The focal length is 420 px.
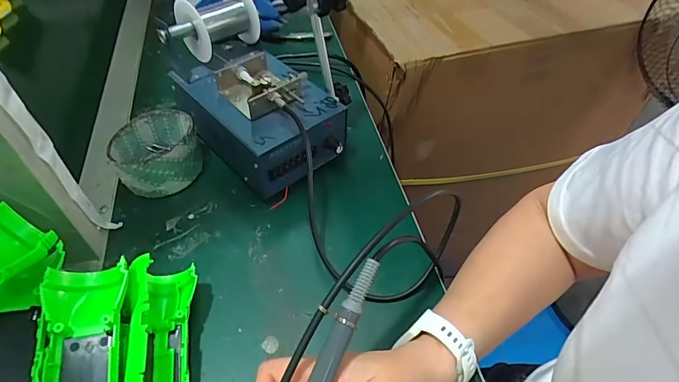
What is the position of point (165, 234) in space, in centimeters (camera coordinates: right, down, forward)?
(-17.0, 4.3, 40.8)

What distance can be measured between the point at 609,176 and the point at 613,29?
45.3cm

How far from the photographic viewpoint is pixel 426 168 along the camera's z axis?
0.71 m

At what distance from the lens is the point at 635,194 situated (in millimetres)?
267

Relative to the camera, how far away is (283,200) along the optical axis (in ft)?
1.42

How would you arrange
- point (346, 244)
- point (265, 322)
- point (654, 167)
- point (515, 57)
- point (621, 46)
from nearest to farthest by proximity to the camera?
point (654, 167)
point (265, 322)
point (346, 244)
point (515, 57)
point (621, 46)

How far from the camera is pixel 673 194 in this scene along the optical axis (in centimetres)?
23.2

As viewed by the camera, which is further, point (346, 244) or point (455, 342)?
point (346, 244)

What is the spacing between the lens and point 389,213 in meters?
0.46

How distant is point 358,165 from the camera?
1.565ft

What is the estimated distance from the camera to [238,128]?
407mm

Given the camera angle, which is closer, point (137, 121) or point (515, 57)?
point (137, 121)

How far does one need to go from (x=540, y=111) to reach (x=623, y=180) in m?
0.42

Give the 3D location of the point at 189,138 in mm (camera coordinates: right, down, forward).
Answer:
(-155, -54, 429)

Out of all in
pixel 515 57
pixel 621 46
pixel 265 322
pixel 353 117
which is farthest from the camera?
pixel 621 46

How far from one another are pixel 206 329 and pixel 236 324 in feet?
0.08

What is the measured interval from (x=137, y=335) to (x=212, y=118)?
8.88 inches

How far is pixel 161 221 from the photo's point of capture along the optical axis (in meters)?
0.42

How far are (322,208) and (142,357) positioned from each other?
0.22 metres

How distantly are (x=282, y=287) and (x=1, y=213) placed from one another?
214 millimetres

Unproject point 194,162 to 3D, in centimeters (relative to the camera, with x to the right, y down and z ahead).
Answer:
(-15.5, -3.0, 44.7)

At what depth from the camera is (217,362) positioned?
32.8 cm
